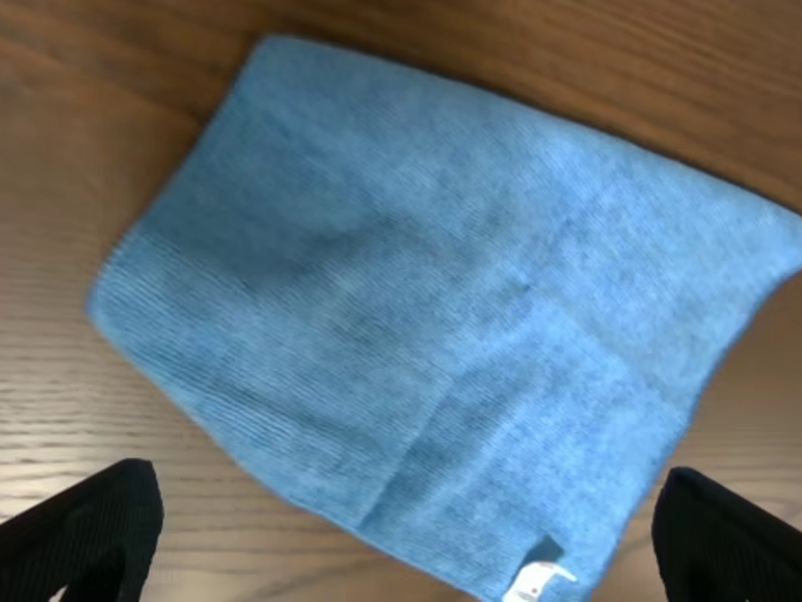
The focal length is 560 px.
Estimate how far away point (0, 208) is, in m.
0.19
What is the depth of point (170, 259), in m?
0.20
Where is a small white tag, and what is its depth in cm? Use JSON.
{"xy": [538, 570], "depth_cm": 29.4}
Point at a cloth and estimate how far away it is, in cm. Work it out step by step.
Location: (430, 290)
Edges: (296, 504), (556, 117)
Size in pixels = √((556 − 296)² + (504 − 117)²) = 466 px
Physical size ≈ 20.3 cm
Distance = focal length × physical size / size in pixels = 560 × 20.3 / 466 = 24.4 cm
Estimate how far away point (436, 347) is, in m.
0.25
